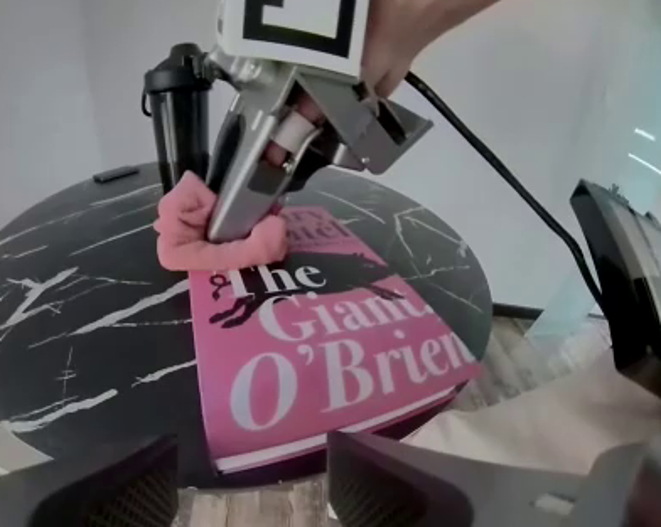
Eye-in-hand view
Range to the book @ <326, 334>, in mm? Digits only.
141
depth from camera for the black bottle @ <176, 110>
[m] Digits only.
0.260
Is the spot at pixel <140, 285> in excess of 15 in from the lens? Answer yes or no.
no
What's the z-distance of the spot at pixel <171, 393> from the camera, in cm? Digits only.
11.0
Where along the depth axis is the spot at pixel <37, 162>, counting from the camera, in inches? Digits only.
20.8
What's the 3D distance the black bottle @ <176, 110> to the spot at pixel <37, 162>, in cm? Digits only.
91.3
